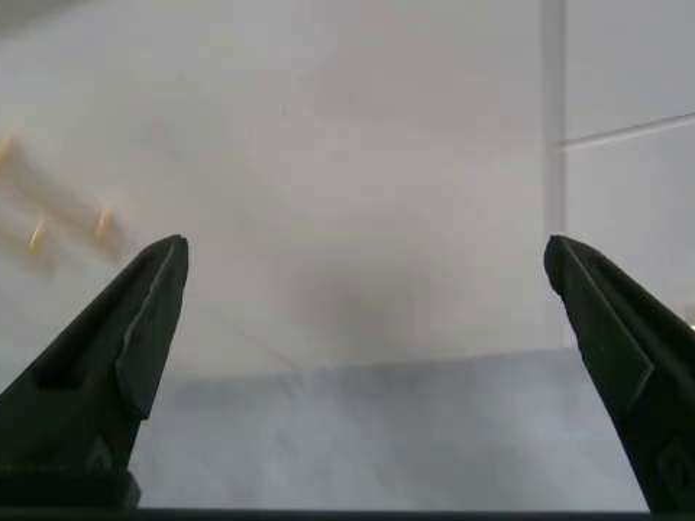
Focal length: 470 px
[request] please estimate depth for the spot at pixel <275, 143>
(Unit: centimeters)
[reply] 31.6
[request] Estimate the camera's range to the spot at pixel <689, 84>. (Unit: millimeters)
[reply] 270
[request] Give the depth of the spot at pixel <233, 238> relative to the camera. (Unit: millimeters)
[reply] 423
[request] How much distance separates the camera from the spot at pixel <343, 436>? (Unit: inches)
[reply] 33.9
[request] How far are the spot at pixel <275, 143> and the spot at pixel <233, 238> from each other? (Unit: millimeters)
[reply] 133
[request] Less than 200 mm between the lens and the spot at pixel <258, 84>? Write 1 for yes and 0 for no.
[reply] 0
